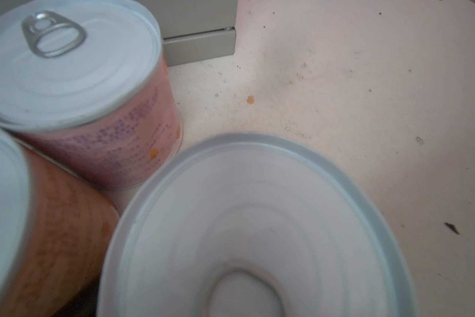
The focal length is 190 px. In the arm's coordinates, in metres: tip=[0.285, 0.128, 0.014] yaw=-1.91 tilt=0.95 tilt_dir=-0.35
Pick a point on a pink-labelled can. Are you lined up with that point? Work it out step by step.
Pink-labelled can: pixel (62, 70)
Spot straight below the gripper: (220, 264)
Offset right in the picture ≈ -0.063 m
Offset up in the picture ≈ 0.065 m
Picture right, in the arm's axes = (cos(yaw), sin(yaw)) = (cos(-1.91), sin(-1.91)) = (-0.333, -0.943)
Picture up, in the arm's axes = (-sin(yaw), cos(yaw)) = (0.943, -0.333)
Move = offset right * picture right + offset up * picture up = -0.063 * (-0.333, -0.943) + 0.065 * (0.943, -0.333) = (0.082, 0.038) m
Target = tip + move = (0.285, 0.128) + (0.082, 0.038) = (0.367, 0.166) m
Distance to move = sqrt(0.082^2 + 0.038^2) = 0.090 m
Lined up (within 0.02 m)? 0.090 >= 0.02, so no
